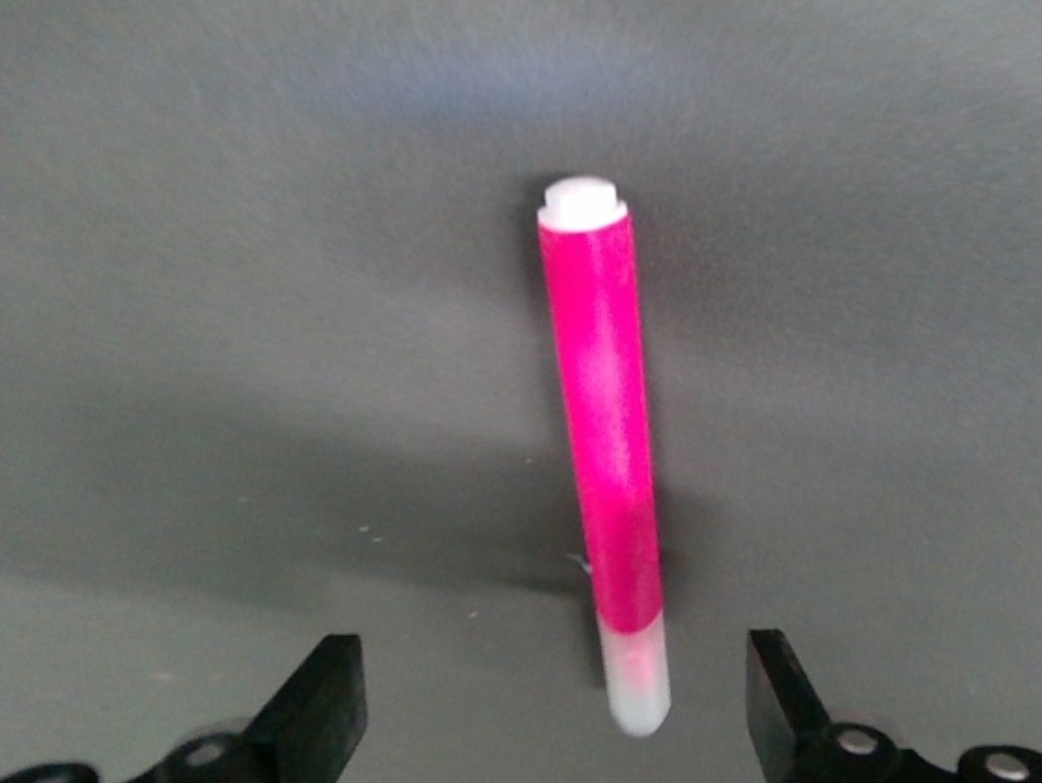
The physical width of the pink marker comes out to 0.017 metres.
